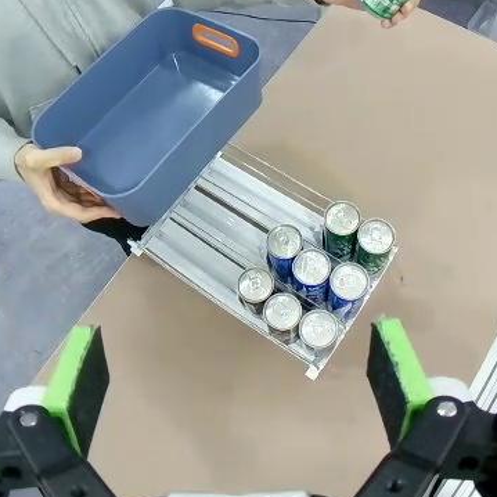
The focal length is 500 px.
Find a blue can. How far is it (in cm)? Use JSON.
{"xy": [284, 238], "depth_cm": 67.9}
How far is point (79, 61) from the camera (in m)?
0.68
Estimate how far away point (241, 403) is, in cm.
71.1
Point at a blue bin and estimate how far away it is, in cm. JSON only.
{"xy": [161, 103], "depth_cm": 72.5}
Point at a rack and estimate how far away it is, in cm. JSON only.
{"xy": [211, 236], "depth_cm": 84.2}
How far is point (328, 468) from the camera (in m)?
0.65
